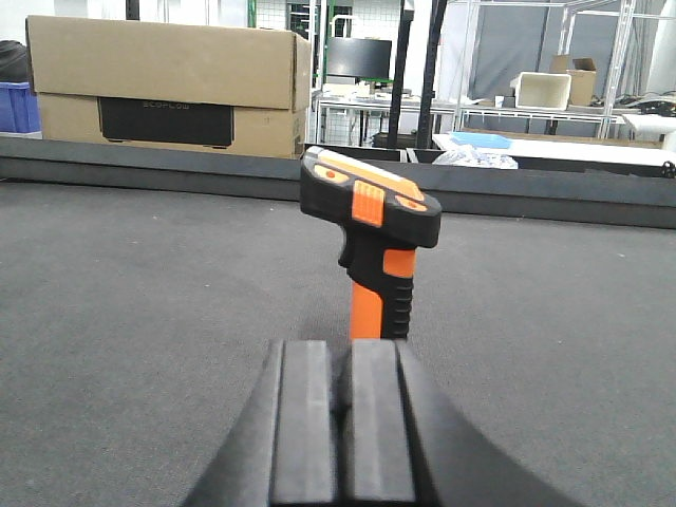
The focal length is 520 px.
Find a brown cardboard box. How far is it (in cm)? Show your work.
Position in the image: (167, 78)
Edge pixels: (32, 77), (308, 95)
Span in the image = √((308 - 32)² + (95 - 77)²) = 277 px
Real span ≈ 48.8 cm
Depth = focal length × real span / span in the image = 520 × 48.8 / 277 = 91.6 cm
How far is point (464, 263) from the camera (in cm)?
68.3
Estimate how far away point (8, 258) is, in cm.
61.2
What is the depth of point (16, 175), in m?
0.963
